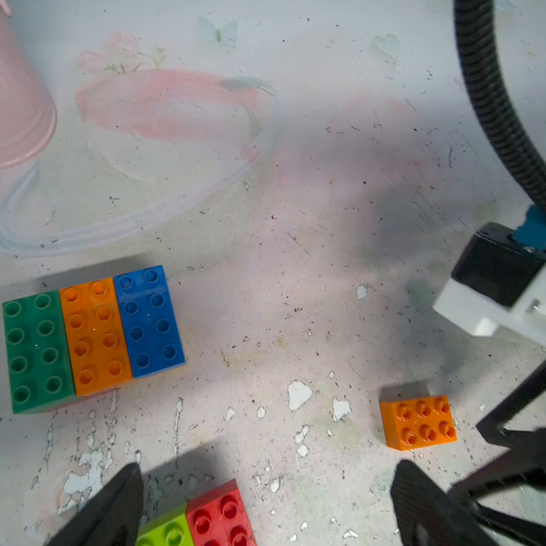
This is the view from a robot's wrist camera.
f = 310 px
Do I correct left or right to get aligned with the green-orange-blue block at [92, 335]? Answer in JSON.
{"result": "left"}

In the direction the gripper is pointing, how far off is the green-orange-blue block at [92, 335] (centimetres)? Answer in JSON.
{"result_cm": 9.5}

